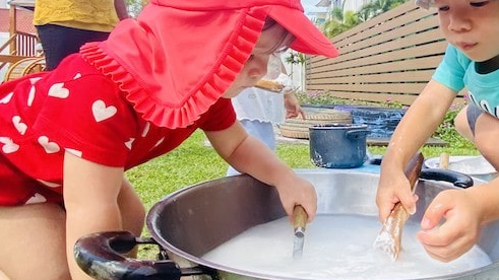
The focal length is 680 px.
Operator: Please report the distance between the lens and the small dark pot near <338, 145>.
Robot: approx. 5.6 feet
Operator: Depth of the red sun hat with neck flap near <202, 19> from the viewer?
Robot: approx. 2.6 feet
